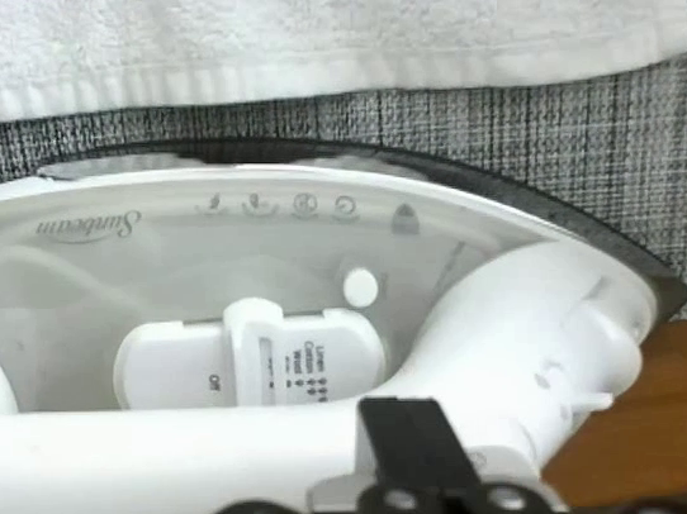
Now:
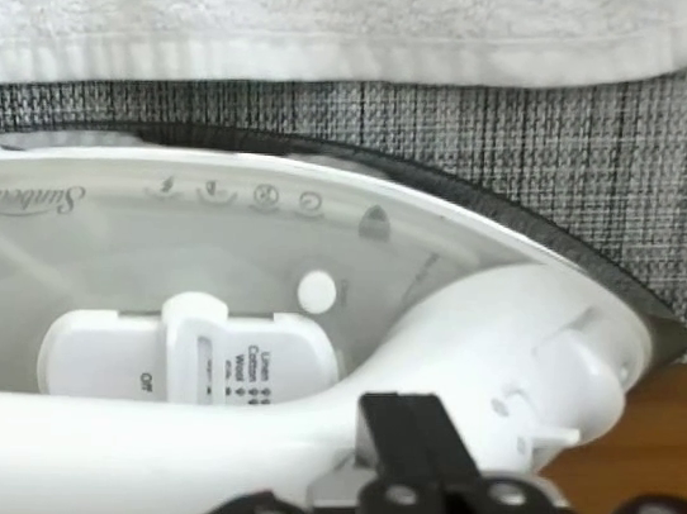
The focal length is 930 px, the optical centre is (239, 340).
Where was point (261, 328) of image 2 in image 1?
[314, 325]
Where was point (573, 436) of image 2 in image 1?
[605, 399]
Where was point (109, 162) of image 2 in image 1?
[157, 185]
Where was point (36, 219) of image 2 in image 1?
[98, 245]
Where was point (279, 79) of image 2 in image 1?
[304, 95]
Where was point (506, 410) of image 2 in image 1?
[547, 383]
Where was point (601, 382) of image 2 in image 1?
[620, 346]
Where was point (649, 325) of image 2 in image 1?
[653, 286]
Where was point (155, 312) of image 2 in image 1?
[216, 318]
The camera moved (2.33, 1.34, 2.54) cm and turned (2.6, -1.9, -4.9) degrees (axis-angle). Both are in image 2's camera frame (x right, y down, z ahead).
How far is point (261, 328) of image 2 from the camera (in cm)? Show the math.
In image 1: (314, 325)
Lens distortion: small
Without the rotation = (314, 325) rotated by (-2.6, 1.9, 4.9) degrees = (344, 375)
Shift in x = 344 - 261 = 83 px
Pixels from centre = 344 - 239 = 105 px
Depth = (focal length × move right - pixels from centre × move ahead) / shift = (930 × 2.33 - 105 × 2.54) / 83 = (2166.9 - 266.7) / 83 = 1900.2 / 83 = 22.9 cm
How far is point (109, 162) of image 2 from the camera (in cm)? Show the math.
In image 1: (157, 185)
Lens distortion: small
Without the rotation = (157, 185) rotated by (-2.6, 1.9, 4.9) degrees = (200, 223)
Shift in x = 200 - 109 = 91 px
Pixels from centre = 200 - 239 = -39 px
Depth = (focal length × move right - pixels from centre × move ahead) / shift = (930 × 2.33 - (-39) × 2.54) / 91 = (2166.9 - (-99.06)) / 91 = 2265.96 / 91 = 24.9 cm
